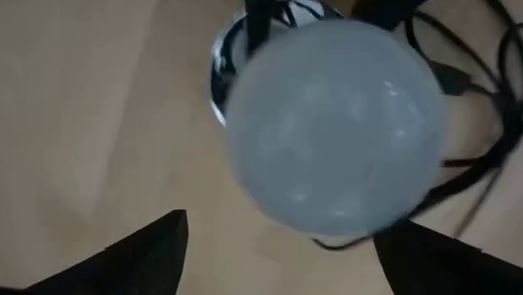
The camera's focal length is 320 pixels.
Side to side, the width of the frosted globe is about 60 mm.
